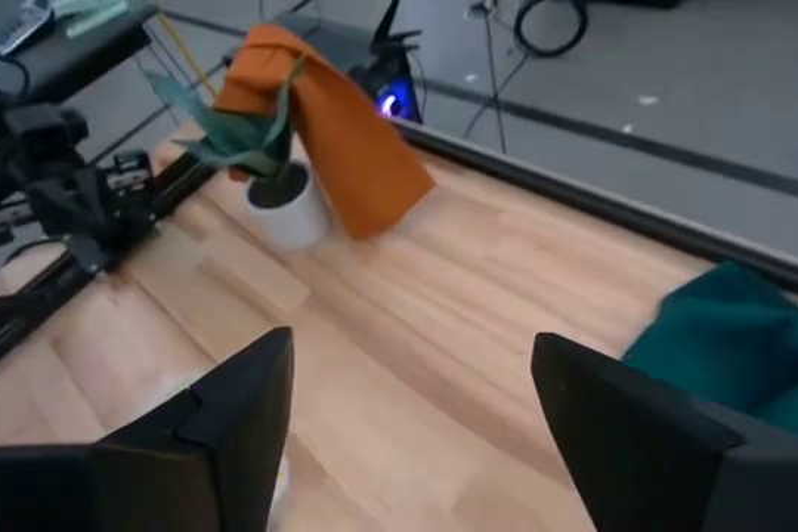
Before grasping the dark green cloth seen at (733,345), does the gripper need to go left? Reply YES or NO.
NO
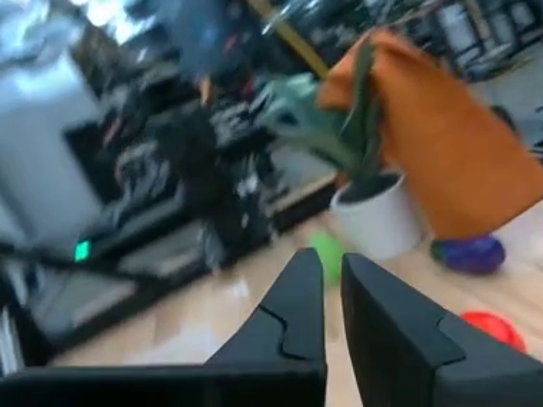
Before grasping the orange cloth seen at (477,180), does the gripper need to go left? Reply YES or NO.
NO
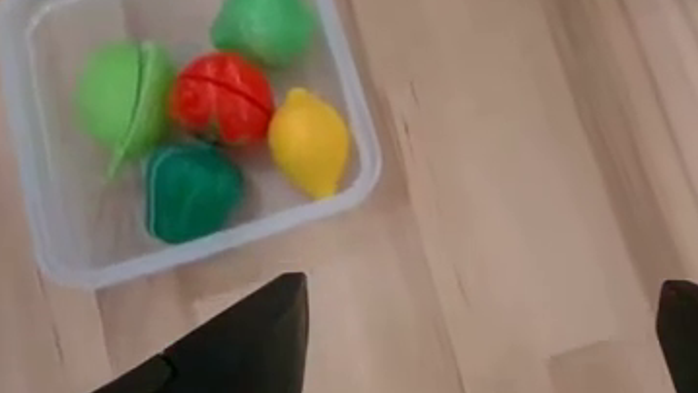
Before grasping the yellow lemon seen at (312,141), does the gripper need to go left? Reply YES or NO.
YES
